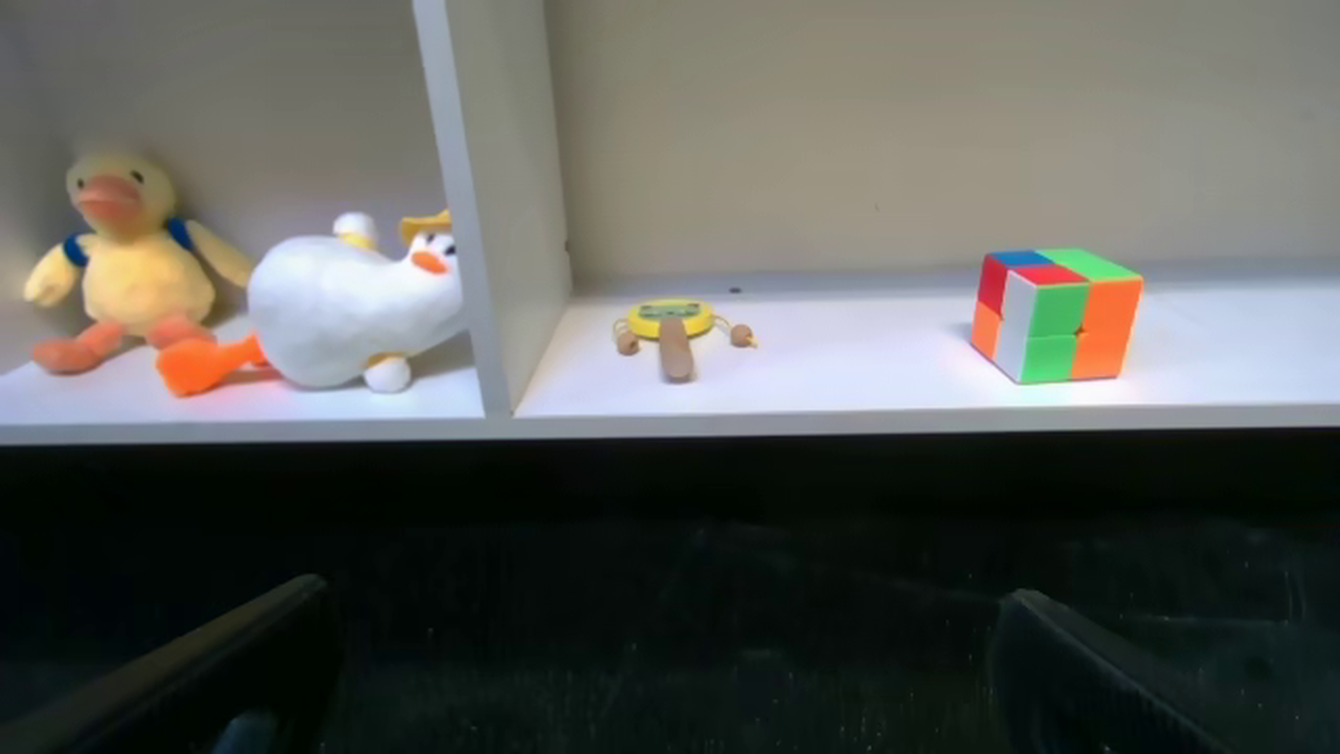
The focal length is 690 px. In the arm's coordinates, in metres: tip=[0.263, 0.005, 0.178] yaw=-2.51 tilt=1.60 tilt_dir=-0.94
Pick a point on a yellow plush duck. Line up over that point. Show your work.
Yellow plush duck: pixel (126, 256)
Going straight down, the gripper lands: below the picture
Error right in the picture ≈ -0.320 m
Error up in the picture ≈ 0.304 m
Picture right, in the arm's axes = (cos(yaw), sin(yaw)) = (cos(-2.51), sin(-2.51)) = (-0.807, -0.590)
Picture up, in the arm's axes = (-sin(yaw), cos(yaw)) = (0.590, -0.807)
Move = error right * picture right + error up * picture up = -0.320 * (-0.807, -0.590) + 0.304 * (0.590, -0.807) = (0.438, -0.057) m
Target = tip + move = (0.263, 0.005) + (0.438, -0.057) = (0.701, -0.052) m
Length of the move = sqrt(0.438^2 + (-0.057)^2) = 0.442 m
Lined up to begin with (within 0.02 m)? 0.442 >= 0.02, so no
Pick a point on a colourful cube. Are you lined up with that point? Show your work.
Colourful cube: pixel (1056, 315)
Going straight down, the gripper lands: below the picture
Error right in the picture ≈ 0.168 m
Error up in the picture ≈ 0.214 m
Picture right, in the arm's axes = (cos(yaw), sin(yaw)) = (cos(-2.51), sin(-2.51)) = (-0.807, -0.590)
Picture up, in the arm's axes = (-sin(yaw), cos(yaw)) = (0.590, -0.807)
Move = error right * picture right + error up * picture up = 0.168 * (-0.807, -0.590) + 0.214 * (0.590, -0.807) = (-0.009, -0.272) m
Target = tip + move = (0.263, 0.005) + (-0.009, -0.272) = (0.254, -0.267) m
Length of the move = sqrt((-0.009)^2 + (-0.272)^2) = 0.272 m
Lined up (within 0.02 m)? 0.272 >= 0.02, so no
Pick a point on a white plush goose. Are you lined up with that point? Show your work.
White plush goose: pixel (344, 311)
Going straight down, the gripper lands: below the picture
Error right in the picture ≈ -0.158 m
Error up in the picture ≈ 0.225 m
Picture right, in the arm's axes = (cos(yaw), sin(yaw)) = (cos(-2.51), sin(-2.51)) = (-0.807, -0.590)
Picture up, in the arm's axes = (-sin(yaw), cos(yaw)) = (0.590, -0.807)
Move = error right * picture right + error up * picture up = -0.158 * (-0.807, -0.590) + 0.225 * (0.590, -0.807) = (0.260, -0.088) m
Target = tip + move = (0.263, 0.005) + (0.260, -0.088) = (0.523, -0.083) m
Length of the move = sqrt(0.260^2 + (-0.088)^2) = 0.274 m
Lined up (within 0.02 m)? 0.274 >= 0.02, so no
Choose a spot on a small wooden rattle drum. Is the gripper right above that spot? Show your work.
Small wooden rattle drum: pixel (671, 331)
Going straight down, the gripper lands: below the picture
Error right in the picture ≈ -0.007 m
Error up in the picture ≈ 0.278 m
Picture right, in the arm's axes = (cos(yaw), sin(yaw)) = (cos(-2.51), sin(-2.51)) = (-0.807, -0.590)
Picture up, in the arm's axes = (-sin(yaw), cos(yaw)) = (0.590, -0.807)
Move = error right * picture right + error up * picture up = -0.007 * (-0.807, -0.590) + 0.278 * (0.590, -0.807) = (0.170, -0.220) m
Target = tip + move = (0.263, 0.005) + (0.170, -0.220) = (0.433, -0.215) m
Length of the move = sqrt(0.170^2 + (-0.220)^2) = 0.278 m
Lined up (within 0.02 m)? 0.278 >= 0.02, so no
